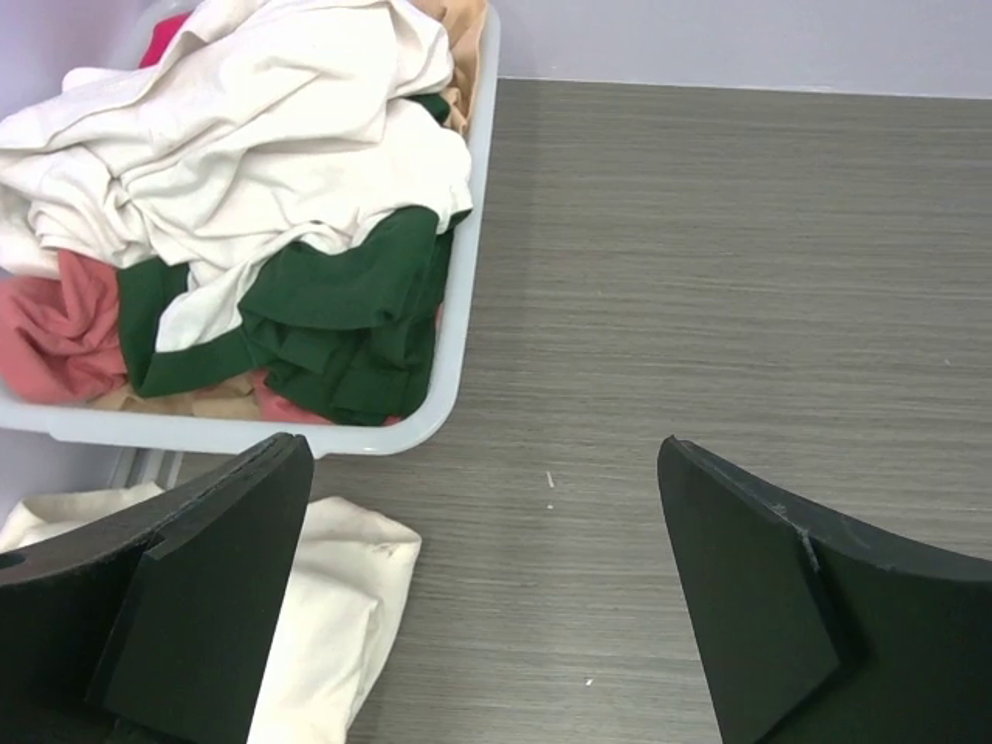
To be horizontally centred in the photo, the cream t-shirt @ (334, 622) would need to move right.
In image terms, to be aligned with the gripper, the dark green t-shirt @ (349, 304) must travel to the right.
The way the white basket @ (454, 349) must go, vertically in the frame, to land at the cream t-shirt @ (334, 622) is down.
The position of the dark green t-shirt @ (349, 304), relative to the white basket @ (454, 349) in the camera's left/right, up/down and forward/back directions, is 2.1 inches left, 0.9 inches up and 0.4 inches back.
